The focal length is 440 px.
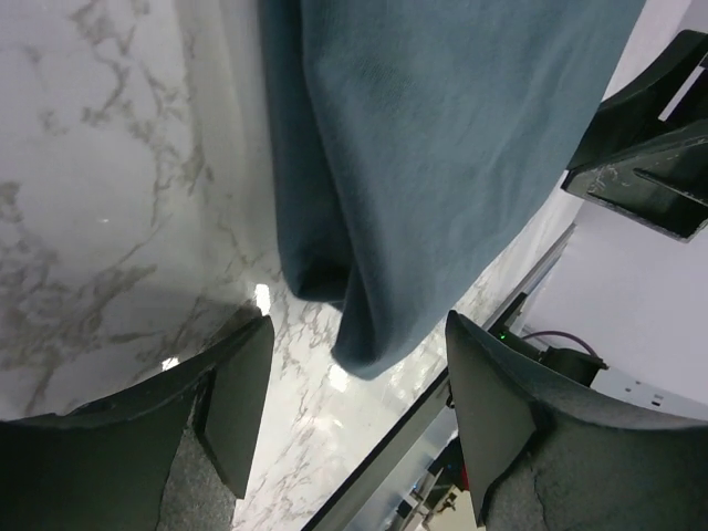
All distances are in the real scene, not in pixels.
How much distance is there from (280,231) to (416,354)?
0.245m

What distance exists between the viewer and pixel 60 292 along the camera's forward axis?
0.087 metres

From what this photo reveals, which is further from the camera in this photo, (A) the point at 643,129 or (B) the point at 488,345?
(A) the point at 643,129

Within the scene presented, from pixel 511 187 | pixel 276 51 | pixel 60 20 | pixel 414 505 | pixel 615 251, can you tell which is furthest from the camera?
pixel 414 505

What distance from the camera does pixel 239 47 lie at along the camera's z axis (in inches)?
3.51

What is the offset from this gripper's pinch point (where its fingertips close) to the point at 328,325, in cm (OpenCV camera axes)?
(-1.3, 0.7, 4.3)

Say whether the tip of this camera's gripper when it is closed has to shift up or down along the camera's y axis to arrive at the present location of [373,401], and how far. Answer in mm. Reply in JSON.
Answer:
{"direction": "down", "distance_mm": 81}

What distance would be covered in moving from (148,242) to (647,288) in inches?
33.18

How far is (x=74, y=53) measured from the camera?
0.222ft

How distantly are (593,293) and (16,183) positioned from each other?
895 mm

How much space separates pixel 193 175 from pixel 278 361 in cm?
9.7

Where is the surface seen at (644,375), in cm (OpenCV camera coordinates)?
(54.3, 20.7, 82.0)

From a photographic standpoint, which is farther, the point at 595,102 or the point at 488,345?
the point at 595,102

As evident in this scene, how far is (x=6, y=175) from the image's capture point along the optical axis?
0.069 metres

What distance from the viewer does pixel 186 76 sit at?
3.30 inches

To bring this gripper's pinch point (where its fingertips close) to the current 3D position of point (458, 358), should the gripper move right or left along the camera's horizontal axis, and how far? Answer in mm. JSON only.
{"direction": "right", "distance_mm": 31}

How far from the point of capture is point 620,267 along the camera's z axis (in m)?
0.754

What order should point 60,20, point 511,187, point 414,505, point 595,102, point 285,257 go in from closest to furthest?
point 60,20 < point 285,257 < point 511,187 < point 595,102 < point 414,505

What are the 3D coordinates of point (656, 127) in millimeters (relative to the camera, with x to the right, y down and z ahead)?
(195, -92, 282)

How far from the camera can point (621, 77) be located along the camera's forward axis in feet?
1.346

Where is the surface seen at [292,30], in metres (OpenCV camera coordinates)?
(-0.014, -0.050, 0.091)

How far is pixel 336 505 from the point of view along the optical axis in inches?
16.26

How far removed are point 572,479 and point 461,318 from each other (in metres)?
0.076

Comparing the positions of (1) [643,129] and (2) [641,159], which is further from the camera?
(1) [643,129]

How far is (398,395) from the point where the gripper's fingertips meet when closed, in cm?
24.8

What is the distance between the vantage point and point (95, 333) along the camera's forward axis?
0.099 m

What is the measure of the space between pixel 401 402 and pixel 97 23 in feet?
1.238
